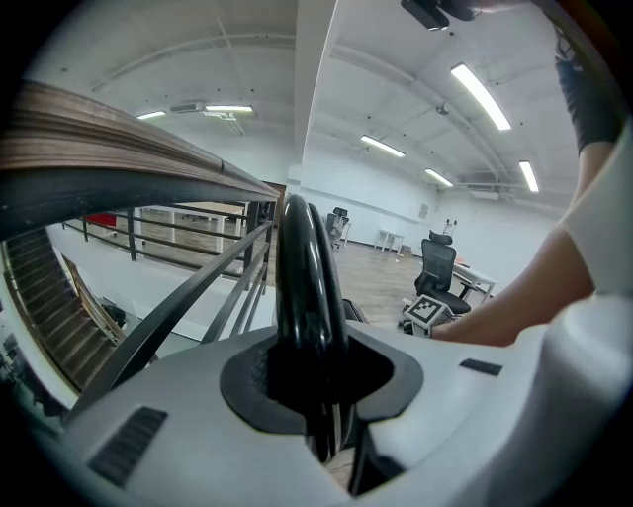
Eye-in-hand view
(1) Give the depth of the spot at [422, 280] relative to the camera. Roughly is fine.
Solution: 1.39 m
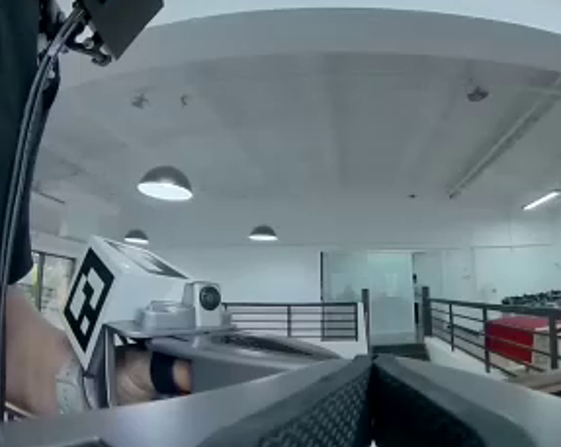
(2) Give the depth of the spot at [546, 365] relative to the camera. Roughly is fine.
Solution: 1.77 m
